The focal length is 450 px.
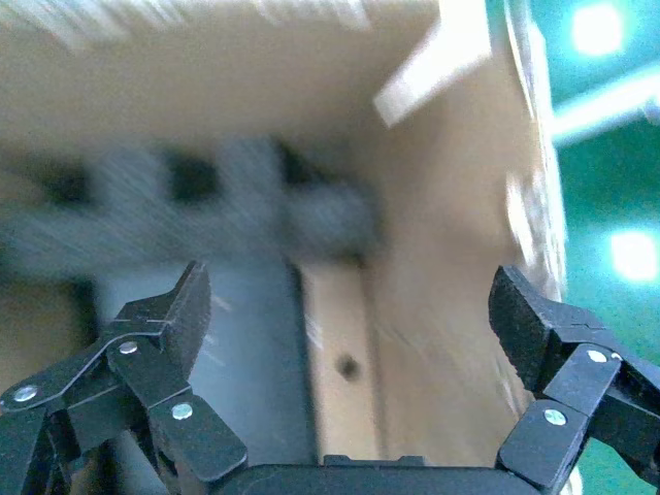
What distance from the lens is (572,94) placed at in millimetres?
447

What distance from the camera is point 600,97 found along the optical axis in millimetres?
452

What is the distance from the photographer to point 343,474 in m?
0.071

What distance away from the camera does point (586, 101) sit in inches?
17.69

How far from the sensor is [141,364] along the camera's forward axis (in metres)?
0.096
